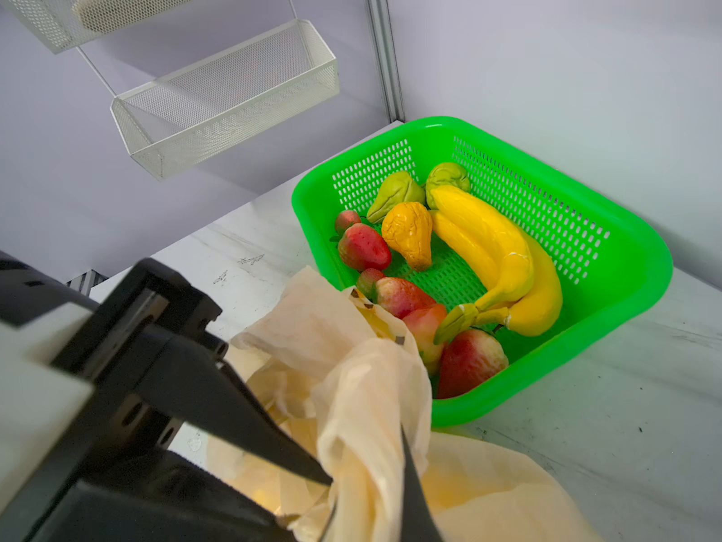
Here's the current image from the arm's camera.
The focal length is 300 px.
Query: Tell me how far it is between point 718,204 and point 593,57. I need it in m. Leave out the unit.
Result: 0.182
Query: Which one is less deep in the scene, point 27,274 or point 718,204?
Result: point 27,274
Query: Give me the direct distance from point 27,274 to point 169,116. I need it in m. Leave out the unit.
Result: 0.493
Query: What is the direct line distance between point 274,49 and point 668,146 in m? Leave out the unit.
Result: 0.576
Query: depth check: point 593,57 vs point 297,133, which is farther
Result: point 297,133
